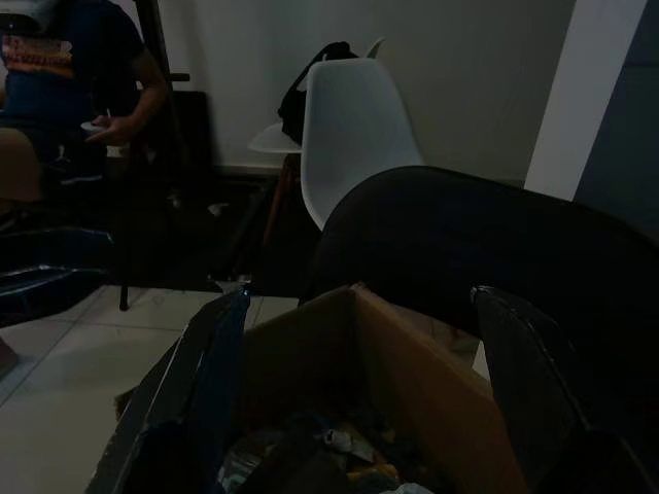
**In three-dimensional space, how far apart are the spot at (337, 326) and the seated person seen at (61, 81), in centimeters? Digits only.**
116.2

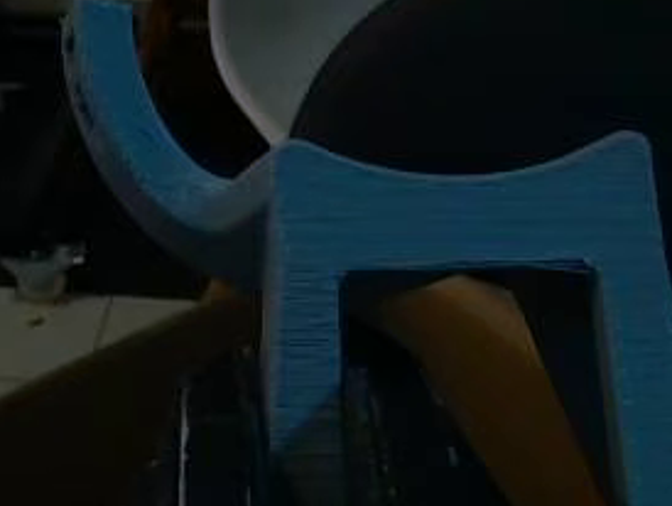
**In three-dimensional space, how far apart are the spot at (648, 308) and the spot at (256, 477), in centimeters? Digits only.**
4.1

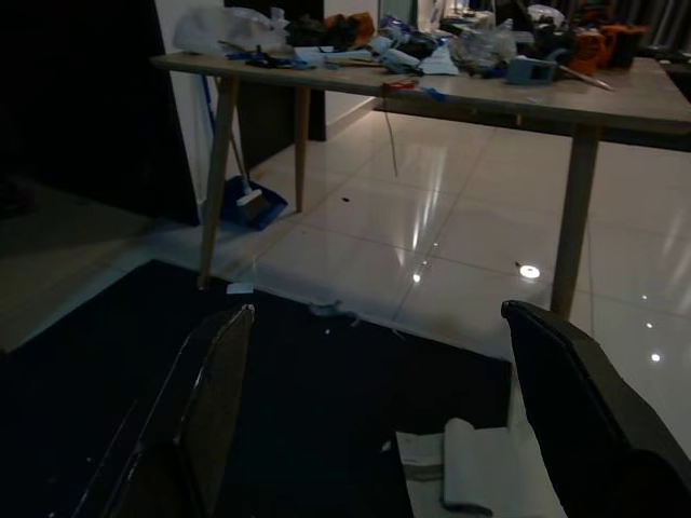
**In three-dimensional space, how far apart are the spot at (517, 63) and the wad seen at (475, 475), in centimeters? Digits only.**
83.0

